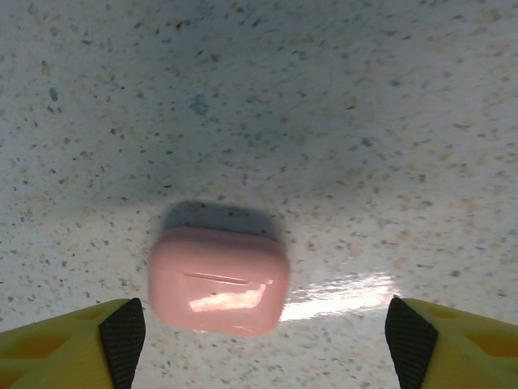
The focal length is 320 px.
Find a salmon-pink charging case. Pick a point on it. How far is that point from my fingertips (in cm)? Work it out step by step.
Where the fingertips would meet: at (264, 315), depth ~ 9.3 cm
Salmon-pink charging case: at (218, 281), depth ~ 13.0 cm
Forward = object depth - fingertip depth = 13.0 - 9.3 = 3.7 cm
Right of the fingertips ~ -1.8 cm
Down from the fingertips ~ 0.0 cm
Total distance = sqrt(forward**2 + right**2 + down**2) = sqrt(3.7**2 + (-1.8)**2 + 0.0**2) = 4.1 cm
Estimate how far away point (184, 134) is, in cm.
13.7
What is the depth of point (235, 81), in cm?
13.2
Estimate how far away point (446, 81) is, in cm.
12.9
